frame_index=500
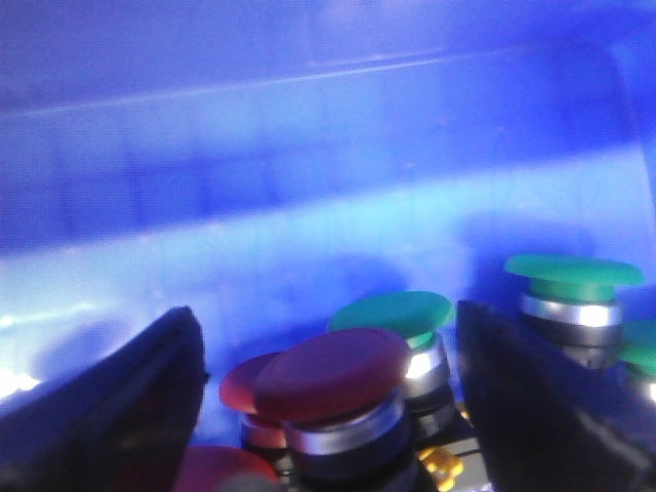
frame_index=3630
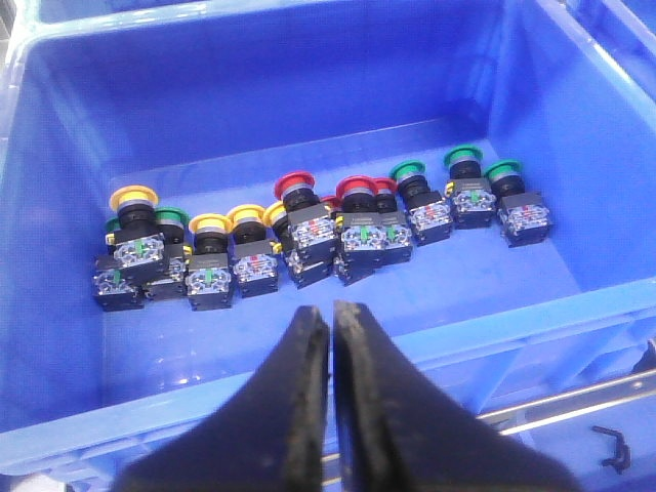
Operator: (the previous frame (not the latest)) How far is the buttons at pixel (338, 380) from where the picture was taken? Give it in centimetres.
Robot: 11.2
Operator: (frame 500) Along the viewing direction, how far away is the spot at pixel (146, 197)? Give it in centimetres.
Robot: 16.4
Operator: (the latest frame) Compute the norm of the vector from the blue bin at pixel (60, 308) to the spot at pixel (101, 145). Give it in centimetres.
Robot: 18.7
